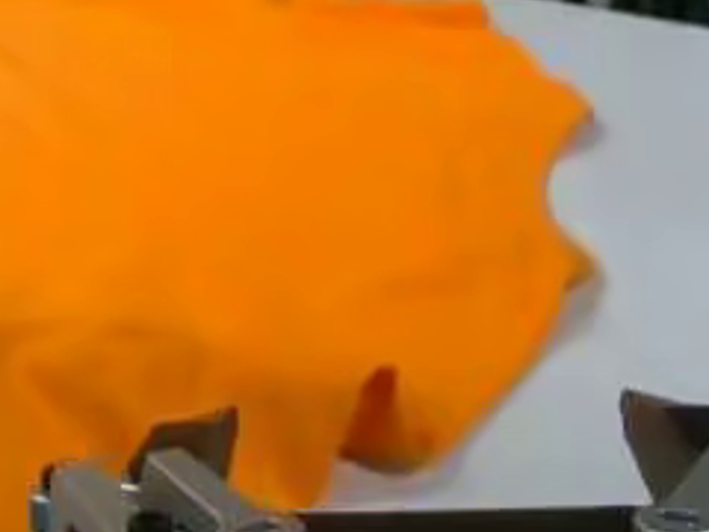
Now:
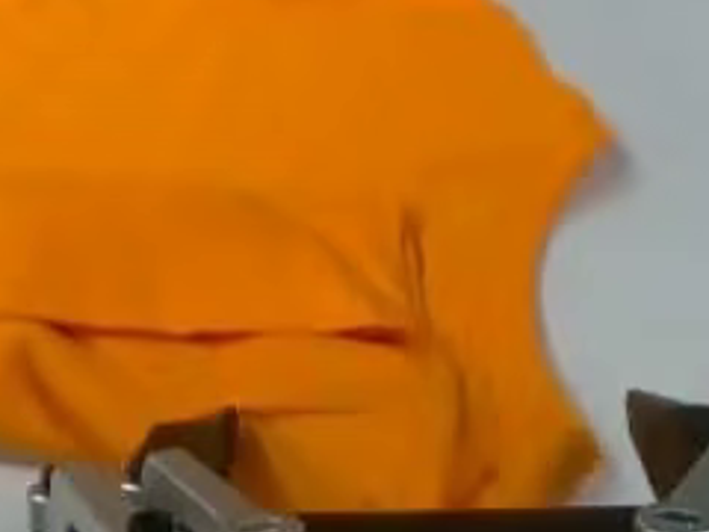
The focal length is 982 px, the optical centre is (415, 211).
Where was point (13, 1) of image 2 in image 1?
[118, 42]
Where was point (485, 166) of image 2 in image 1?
[503, 184]
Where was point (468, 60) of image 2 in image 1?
[490, 108]
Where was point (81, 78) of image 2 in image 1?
[178, 101]
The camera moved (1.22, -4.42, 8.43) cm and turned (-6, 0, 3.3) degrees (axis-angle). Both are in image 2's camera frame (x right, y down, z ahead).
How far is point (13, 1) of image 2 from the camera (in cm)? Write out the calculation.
In image 1: (118, 42)
Lens distortion: small
With the camera's turn undone = (118, 42) rotated by (6, 0, -3.3) degrees = (99, -48)
Parallax in x = 99 - 13 = 86 px
Pixels from centre = 99 - 415 = -316 px
Depth = (focal length * move right - pixels from centre * move ahead) / parallax = (982 * 1.22 - (-316) * 8.43) / 86 = (1198.04 - (-2663.88)) / 86 = 3861.92 / 86 = 44.9 cm
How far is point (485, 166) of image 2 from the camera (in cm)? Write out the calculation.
In image 1: (503, 184)
Lens distortion: small
With the camera's turn undone = (503, 184) rotated by (6, 0, -3.3) degrees = (499, 75)
Parallax in y = 75 - 166 = -91 px
Pixels from centre = 75 - 211 = -136 px
Depth = (focal length * move down - pixels from centre * move ahead) / parallax = (982 * (-4.42) - (-136) * 8.43) / (-91) = (-4340.44 - (-1146.48)) / (-91) = -3193.96 / (-91) = 35.1 cm
